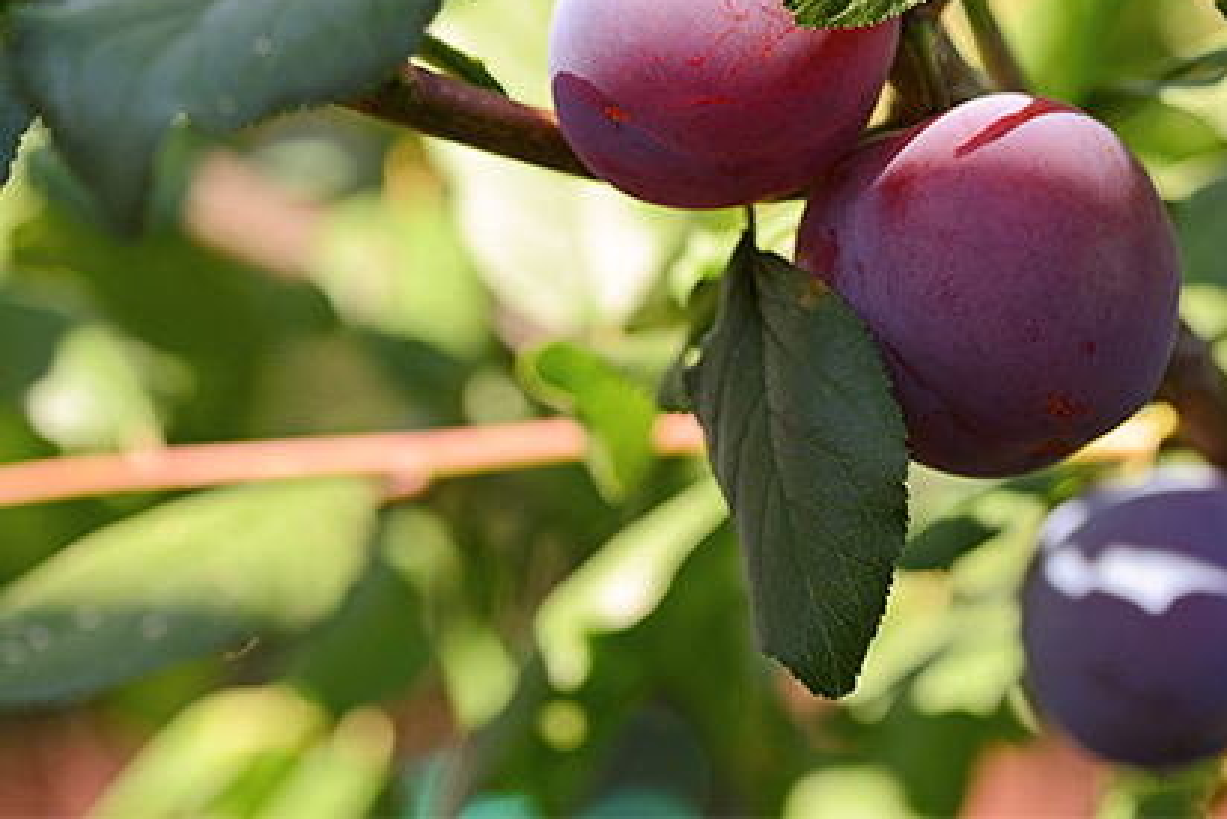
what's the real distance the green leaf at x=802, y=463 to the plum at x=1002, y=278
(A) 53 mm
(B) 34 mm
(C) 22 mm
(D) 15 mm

(B) 34 mm

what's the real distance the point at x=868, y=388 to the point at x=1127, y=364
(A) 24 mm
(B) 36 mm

(B) 36 mm

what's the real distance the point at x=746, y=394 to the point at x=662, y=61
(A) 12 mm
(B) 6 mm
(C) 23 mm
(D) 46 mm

(D) 46 mm

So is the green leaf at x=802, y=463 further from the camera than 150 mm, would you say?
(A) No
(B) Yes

(B) Yes

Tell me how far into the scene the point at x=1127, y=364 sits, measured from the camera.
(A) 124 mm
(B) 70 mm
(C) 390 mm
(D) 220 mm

(D) 220 mm

